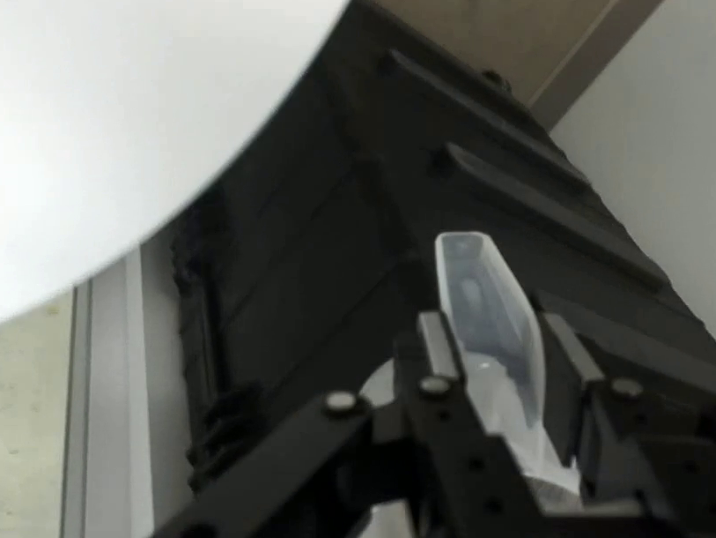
Query: Please tell me the depth of the spot at column 284, row 285 as seen from the camera. (Unit: centimetres)
Result: 60.7 centimeters
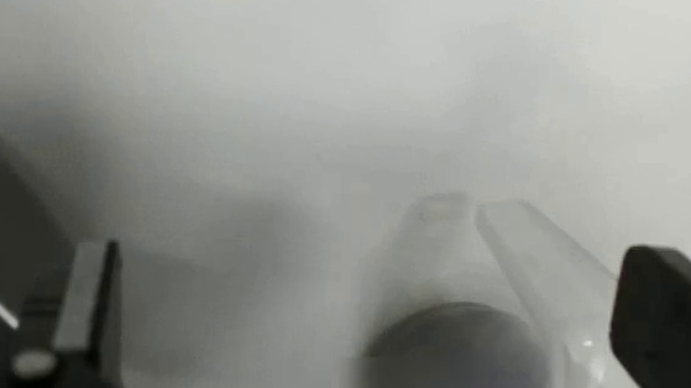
Query: Please tell me the depth of the spot at column 596, row 89 as seen from the camera. (Unit: centimetres)
Result: 30.3 centimeters
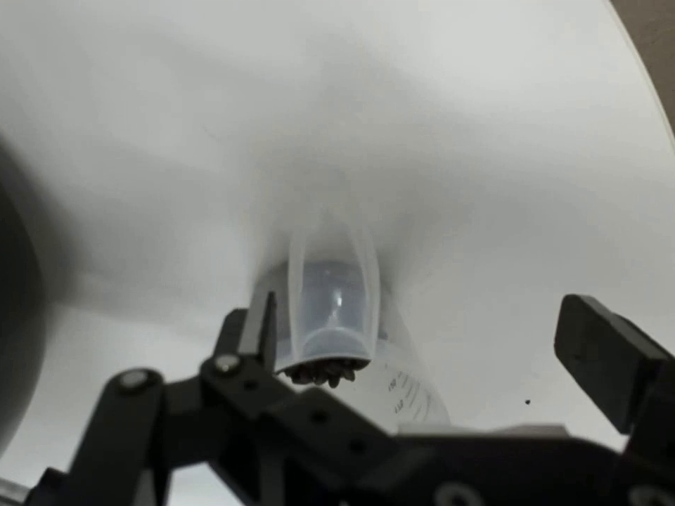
Query: Please tell me the depth of the spot at column 548, row 287 as seen from the camera. (Unit: centimetres)
Result: 26.4 centimeters
